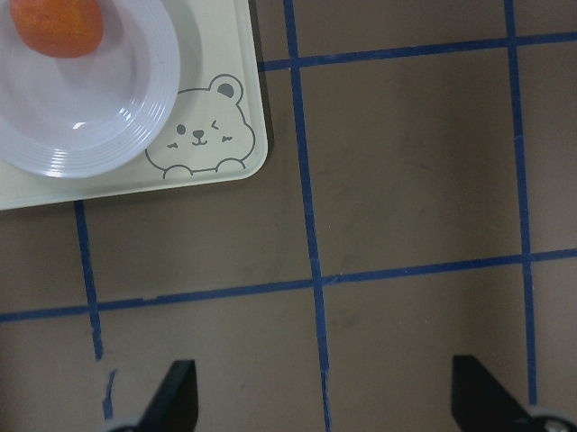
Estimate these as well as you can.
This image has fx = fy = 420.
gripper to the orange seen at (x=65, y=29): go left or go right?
left
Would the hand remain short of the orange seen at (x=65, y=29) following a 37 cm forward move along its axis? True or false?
false
